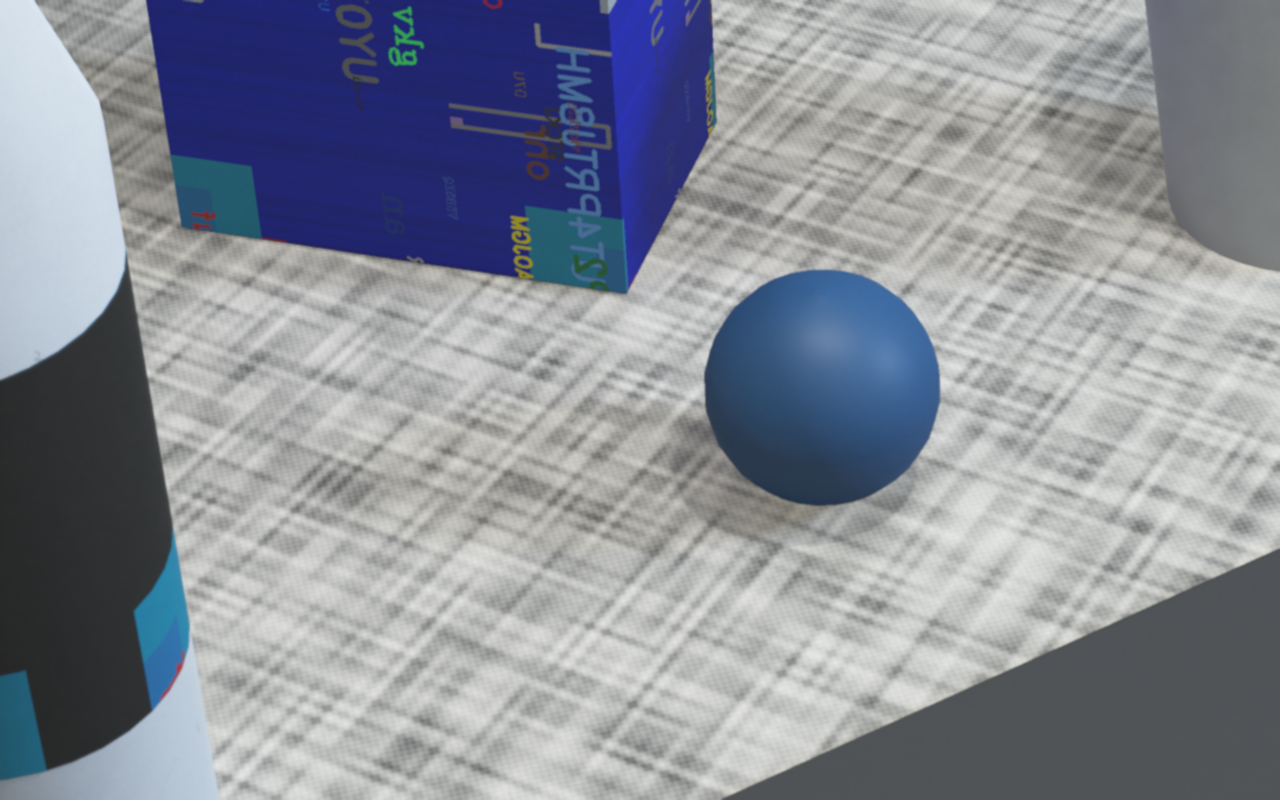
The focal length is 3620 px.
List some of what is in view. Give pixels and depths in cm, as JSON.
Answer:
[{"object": "ball", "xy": [822, 387], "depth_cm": 63.3}]

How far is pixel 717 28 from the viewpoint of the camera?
790 mm

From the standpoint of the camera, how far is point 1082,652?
0.61 meters

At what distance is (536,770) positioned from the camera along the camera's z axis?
611mm

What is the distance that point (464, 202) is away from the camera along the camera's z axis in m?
0.71

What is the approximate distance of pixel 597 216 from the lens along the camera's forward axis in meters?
0.70

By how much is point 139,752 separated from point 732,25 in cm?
27.8

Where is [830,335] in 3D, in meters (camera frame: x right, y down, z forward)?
(0.033, -0.011, 0.635)

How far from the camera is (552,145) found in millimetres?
697

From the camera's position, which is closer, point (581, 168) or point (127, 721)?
point (127, 721)

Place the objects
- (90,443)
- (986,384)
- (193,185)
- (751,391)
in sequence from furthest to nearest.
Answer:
(193,185) → (986,384) → (751,391) → (90,443)

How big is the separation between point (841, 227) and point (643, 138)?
1.89 inches

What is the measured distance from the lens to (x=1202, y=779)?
0.58 m

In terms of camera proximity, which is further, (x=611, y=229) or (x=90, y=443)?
(x=611, y=229)

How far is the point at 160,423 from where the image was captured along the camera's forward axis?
2.265ft

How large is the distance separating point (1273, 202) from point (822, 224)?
91 mm

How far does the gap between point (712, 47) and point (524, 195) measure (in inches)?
2.54

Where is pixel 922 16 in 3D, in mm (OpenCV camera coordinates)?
(62, -84, 789)
